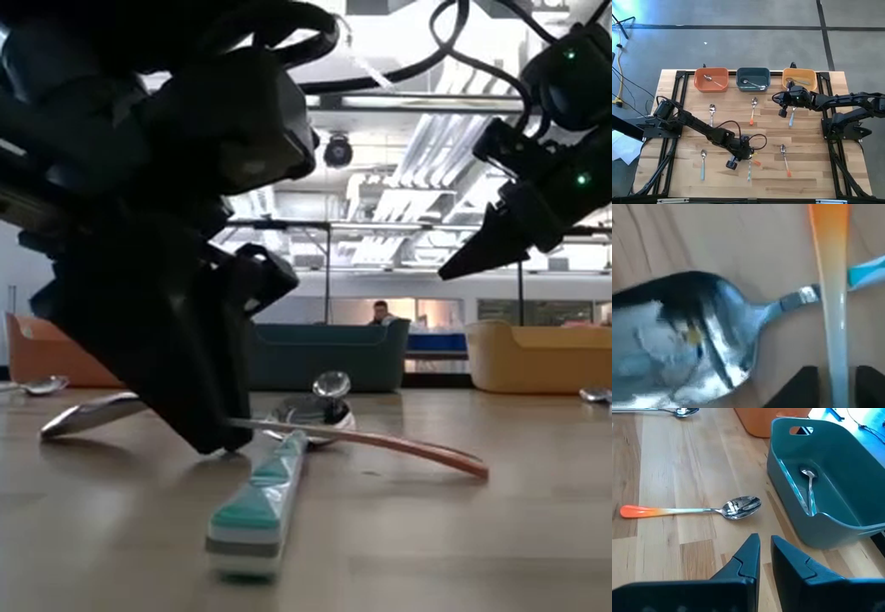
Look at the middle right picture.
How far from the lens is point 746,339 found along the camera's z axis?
0.319 feet

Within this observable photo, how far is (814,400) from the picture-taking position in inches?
3.20

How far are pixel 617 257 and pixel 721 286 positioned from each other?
37 mm

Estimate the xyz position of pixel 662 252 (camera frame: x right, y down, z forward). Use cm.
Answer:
(-2.5, -1.5, 11.7)

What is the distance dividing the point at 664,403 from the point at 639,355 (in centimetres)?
1.2

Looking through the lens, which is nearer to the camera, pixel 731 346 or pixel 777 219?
pixel 731 346

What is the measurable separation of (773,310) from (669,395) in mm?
33

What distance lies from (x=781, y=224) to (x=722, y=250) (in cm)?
1.9

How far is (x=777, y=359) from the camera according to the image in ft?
0.339

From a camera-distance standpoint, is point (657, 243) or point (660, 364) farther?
point (657, 243)

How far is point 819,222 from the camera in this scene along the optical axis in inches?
4.11

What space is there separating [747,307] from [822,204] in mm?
35

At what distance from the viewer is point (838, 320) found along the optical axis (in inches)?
3.89

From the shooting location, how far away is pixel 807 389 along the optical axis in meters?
0.086

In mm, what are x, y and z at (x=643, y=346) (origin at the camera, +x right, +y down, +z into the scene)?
(-24, 9, 92)

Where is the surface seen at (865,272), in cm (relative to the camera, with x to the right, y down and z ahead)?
(3.2, -0.9, 10.1)

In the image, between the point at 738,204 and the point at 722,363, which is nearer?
the point at 722,363

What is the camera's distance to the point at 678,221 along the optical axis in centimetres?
11.9

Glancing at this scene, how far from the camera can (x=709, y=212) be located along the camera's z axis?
0.119 meters

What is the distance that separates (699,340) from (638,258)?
3.7 cm

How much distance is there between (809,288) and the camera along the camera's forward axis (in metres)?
0.104
